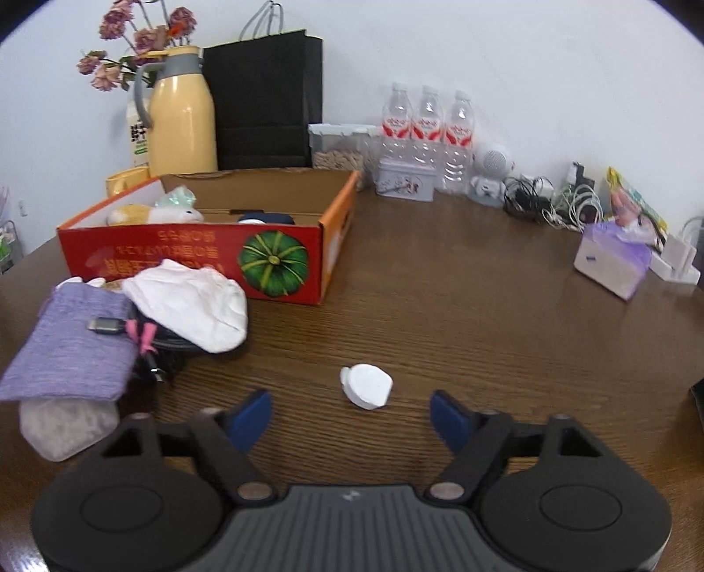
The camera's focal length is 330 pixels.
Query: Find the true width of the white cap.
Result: 0.031 metres
